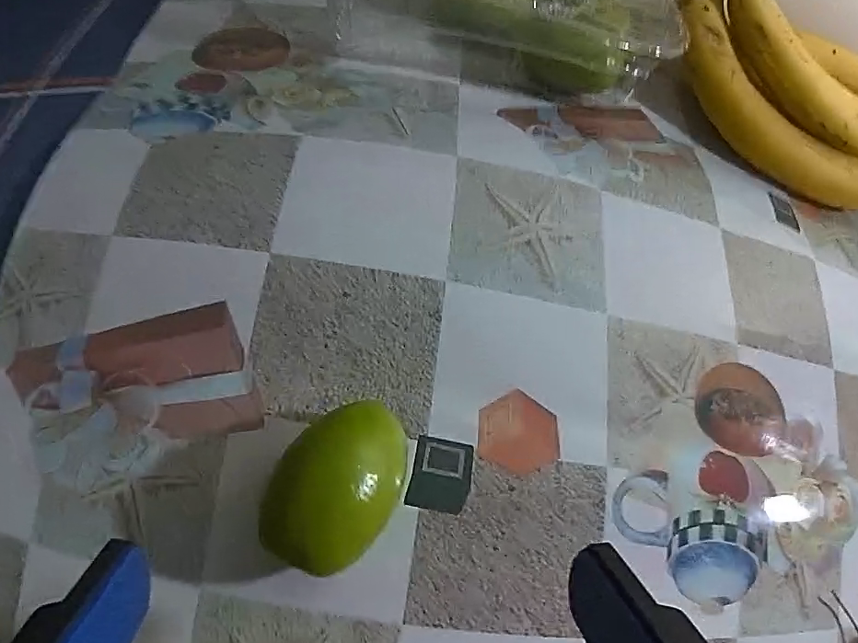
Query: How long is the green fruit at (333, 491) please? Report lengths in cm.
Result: 5.4 centimetres
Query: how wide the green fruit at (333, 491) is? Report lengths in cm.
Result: 3.5 centimetres
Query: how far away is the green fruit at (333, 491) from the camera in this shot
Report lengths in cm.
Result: 15.2 centimetres
